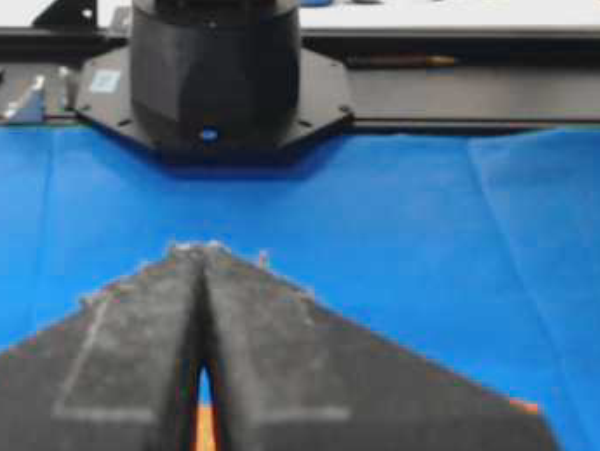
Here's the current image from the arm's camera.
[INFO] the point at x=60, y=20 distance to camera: 0.90 m
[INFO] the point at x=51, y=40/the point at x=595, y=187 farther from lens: the point at x=51, y=40
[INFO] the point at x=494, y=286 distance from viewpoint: 0.64 m
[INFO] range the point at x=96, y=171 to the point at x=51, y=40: 0.20 m
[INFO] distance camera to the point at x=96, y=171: 0.71 m
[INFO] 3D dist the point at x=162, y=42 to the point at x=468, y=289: 0.25 m
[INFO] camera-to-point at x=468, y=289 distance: 0.63 m
